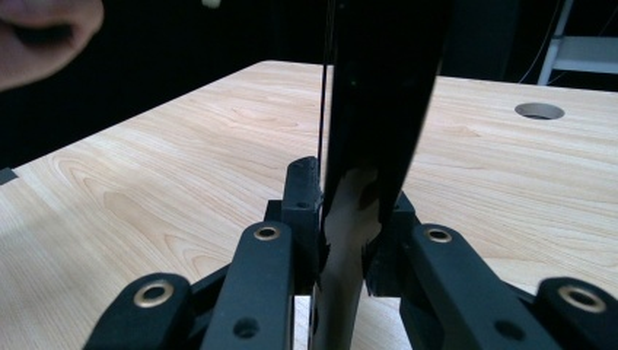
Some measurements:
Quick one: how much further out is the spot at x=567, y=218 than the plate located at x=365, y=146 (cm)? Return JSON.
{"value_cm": 18.4}
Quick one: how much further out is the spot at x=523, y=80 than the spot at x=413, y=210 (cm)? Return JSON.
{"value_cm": 153.7}
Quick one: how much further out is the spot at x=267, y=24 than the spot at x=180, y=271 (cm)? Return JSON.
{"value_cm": 112.9}
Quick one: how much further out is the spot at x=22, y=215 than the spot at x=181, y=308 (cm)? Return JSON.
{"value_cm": 28.5}
